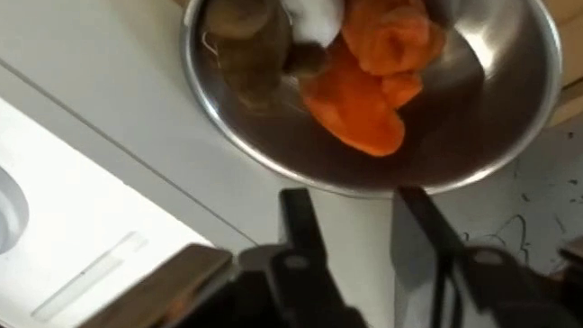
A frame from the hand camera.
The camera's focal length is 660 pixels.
Measured in 3D, the distance from the silver pot at pixel [490, 108] to the spot at pixel [102, 64] is 13 centimeters.
The distance from the camera to the orange plush toy at pixel [387, 32] is 21 centimeters.
The spot at pixel [236, 63] and the spot at pixel [382, 248] differ in depth, and the closer of them is the spot at pixel [382, 248].
The photo places the silver pot at pixel [490, 108] at a depth of 23 centimeters.
The brown-and-white plush toy at pixel [254, 54] lies at roughly 22 centimeters from the camera.
